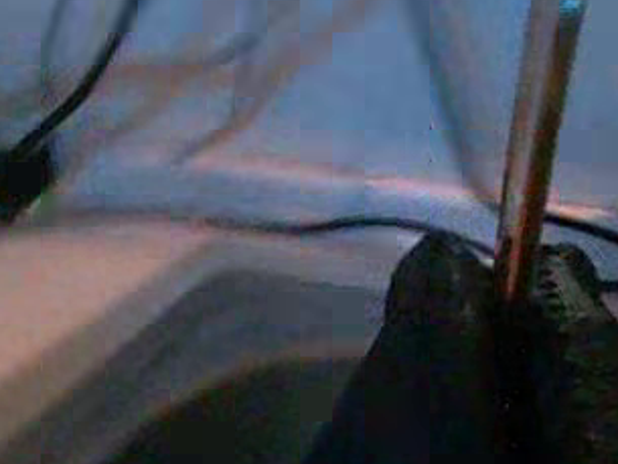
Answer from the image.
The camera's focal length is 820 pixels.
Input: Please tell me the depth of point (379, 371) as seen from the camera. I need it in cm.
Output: 7.5 cm
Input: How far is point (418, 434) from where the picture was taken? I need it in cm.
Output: 6.4 cm
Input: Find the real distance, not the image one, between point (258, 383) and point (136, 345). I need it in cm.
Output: 5.7 cm
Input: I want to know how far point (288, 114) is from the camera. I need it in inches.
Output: 18.1 in
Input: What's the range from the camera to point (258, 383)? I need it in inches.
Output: 14.2 in
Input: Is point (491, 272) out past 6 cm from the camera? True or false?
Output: True
